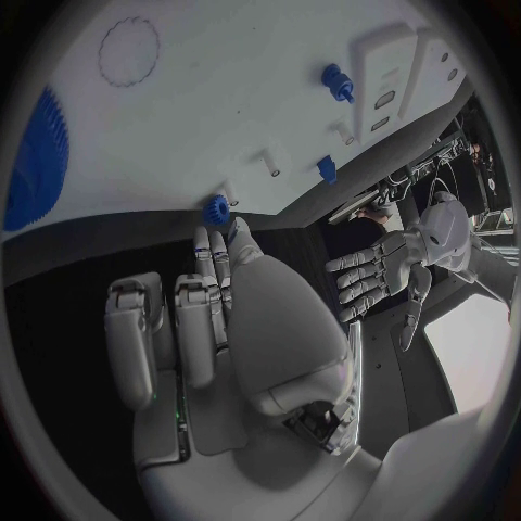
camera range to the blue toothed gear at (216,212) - 12.7 centimeters
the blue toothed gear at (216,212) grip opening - 2.5 centimeters
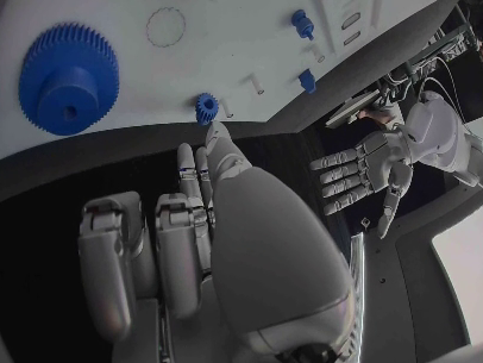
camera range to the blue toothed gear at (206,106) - 15.4 centimeters
